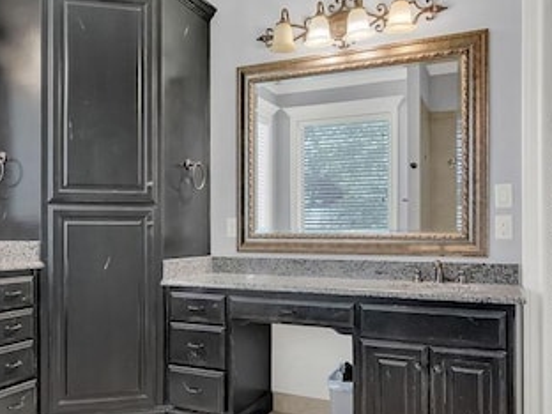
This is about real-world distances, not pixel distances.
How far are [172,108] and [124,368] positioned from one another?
1486 millimetres

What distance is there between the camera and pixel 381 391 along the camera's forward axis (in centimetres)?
290

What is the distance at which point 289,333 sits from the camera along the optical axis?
12.1ft

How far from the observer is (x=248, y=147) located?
3.75 metres

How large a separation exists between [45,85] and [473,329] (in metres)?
2.36

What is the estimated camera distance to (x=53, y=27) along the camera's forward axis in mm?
3049

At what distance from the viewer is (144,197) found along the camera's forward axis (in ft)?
10.7

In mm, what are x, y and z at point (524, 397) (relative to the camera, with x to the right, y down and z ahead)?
(1179, 926, 3219)

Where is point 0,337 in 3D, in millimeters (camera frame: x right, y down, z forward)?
(-1340, 639, 2774)

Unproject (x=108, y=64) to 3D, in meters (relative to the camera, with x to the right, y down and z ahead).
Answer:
(-0.91, -0.78, 3.20)

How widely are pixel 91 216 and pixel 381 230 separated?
5.21 feet

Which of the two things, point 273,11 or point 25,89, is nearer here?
point 25,89

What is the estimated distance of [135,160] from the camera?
3.26m

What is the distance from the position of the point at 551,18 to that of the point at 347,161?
3.92ft

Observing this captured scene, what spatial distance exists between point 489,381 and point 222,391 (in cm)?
127

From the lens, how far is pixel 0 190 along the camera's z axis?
3128 millimetres

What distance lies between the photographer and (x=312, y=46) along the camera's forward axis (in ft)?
11.8

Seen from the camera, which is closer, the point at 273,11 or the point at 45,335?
the point at 45,335

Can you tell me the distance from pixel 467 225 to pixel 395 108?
0.74m

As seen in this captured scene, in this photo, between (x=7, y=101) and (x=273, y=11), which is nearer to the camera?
(x=7, y=101)

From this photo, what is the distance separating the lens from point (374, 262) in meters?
3.46
